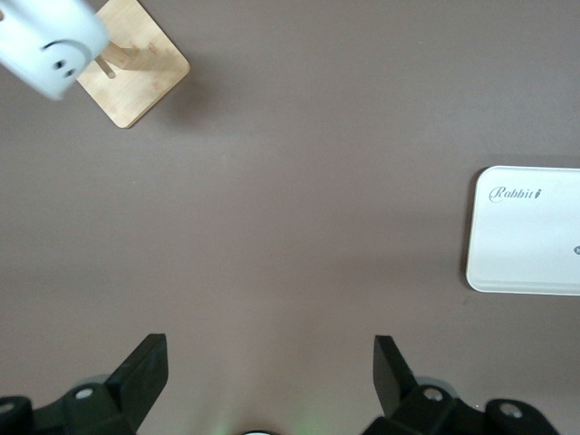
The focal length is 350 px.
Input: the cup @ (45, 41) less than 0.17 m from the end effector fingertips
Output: Nope
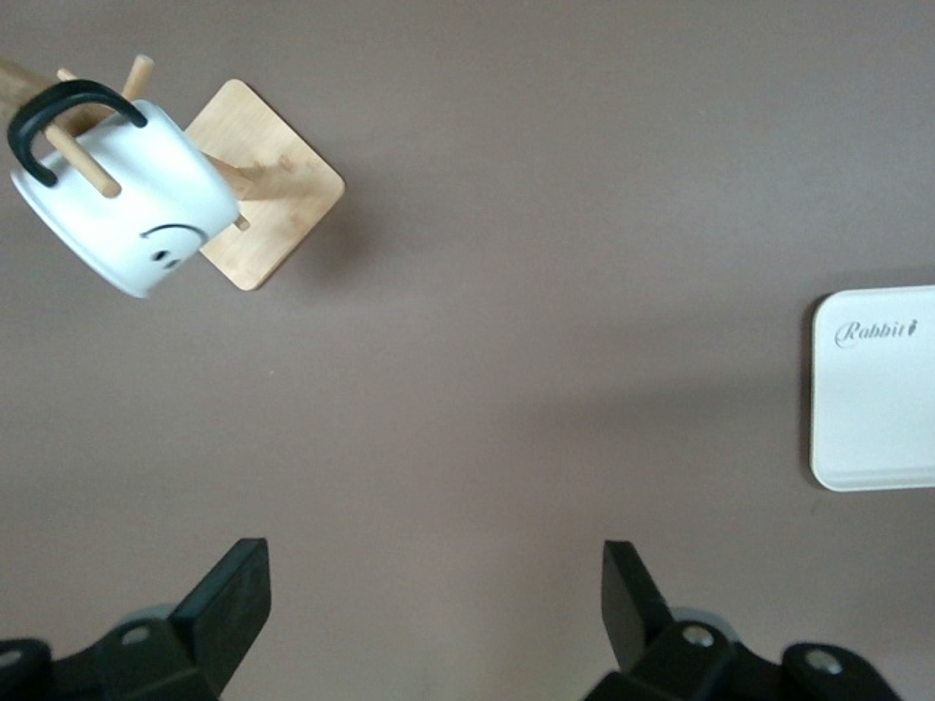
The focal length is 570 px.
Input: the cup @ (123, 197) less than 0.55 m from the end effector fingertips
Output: Yep
